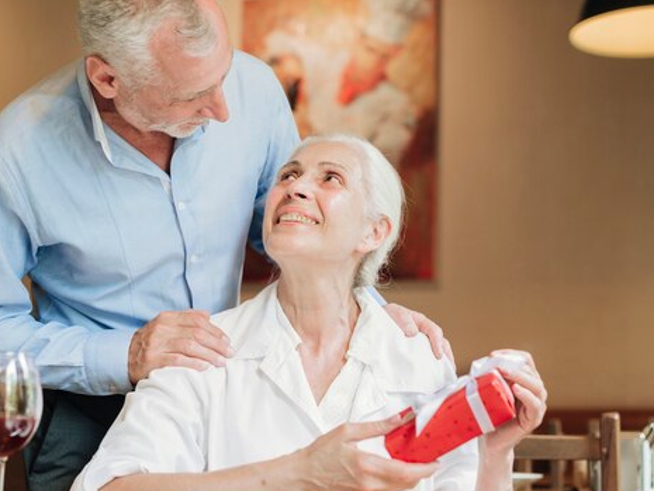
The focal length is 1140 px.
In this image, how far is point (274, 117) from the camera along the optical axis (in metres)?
2.58

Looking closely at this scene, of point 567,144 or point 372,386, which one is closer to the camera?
point 372,386

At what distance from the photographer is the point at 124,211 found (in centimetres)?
226

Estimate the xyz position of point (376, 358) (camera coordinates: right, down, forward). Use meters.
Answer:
(0.09, 0.21, 2.12)

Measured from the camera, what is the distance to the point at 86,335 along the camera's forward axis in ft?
7.06

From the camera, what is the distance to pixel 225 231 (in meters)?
2.39

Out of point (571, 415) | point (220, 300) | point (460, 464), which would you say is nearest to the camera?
point (460, 464)

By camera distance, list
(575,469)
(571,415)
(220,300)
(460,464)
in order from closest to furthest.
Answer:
(460,464)
(220,300)
(575,469)
(571,415)

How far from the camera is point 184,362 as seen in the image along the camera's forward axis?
6.67 ft

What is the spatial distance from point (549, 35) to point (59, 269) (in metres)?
4.63

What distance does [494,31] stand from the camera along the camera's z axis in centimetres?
645

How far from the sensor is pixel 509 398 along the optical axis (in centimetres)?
154

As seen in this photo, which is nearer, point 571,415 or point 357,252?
point 357,252

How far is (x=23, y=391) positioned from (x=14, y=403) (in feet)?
0.06

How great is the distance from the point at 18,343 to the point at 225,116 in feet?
1.91

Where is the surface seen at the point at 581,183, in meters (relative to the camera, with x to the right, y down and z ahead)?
(1.38, -0.34, 6.27)

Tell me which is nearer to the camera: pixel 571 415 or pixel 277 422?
pixel 277 422

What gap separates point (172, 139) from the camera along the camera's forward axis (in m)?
2.34

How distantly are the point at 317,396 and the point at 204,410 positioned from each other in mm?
210

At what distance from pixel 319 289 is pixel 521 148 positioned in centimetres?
434

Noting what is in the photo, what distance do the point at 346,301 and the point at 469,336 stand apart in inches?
165

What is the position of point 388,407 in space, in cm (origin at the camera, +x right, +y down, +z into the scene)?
(11, 29, 205)

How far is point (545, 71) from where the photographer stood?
251 inches
